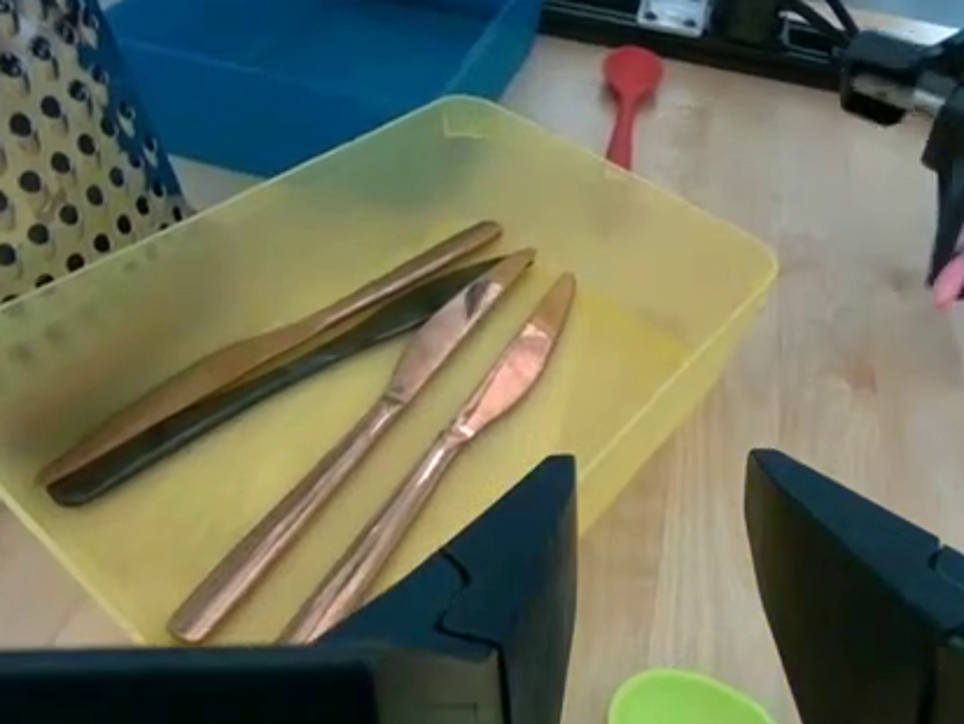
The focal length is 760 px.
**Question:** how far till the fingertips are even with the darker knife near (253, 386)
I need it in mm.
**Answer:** roughly 192 mm

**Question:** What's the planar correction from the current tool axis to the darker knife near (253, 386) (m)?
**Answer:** left by 0.149 m / down by 0.067 m

